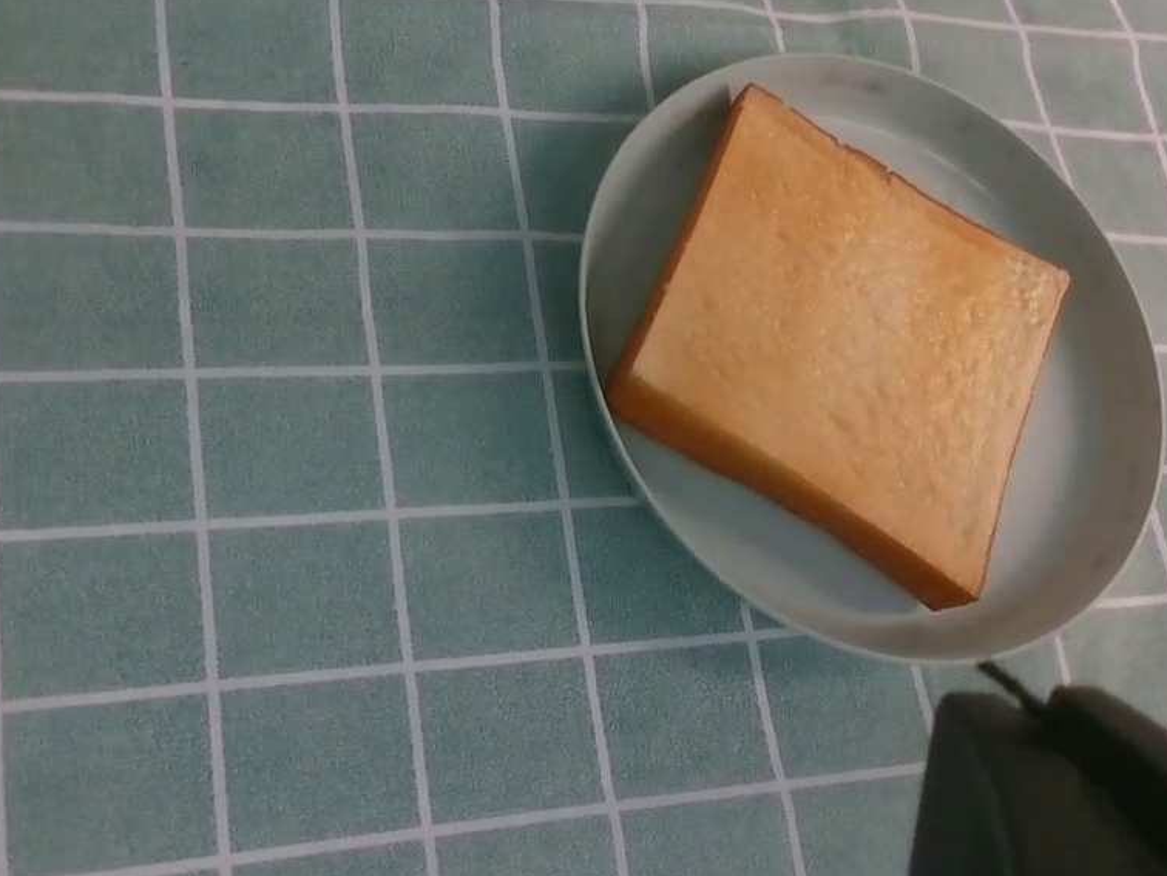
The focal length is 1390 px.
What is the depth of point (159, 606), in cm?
32.7
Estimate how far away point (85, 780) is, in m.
0.310
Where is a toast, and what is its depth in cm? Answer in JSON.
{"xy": [825, 371], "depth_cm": 37.7}
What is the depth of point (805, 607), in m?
0.384
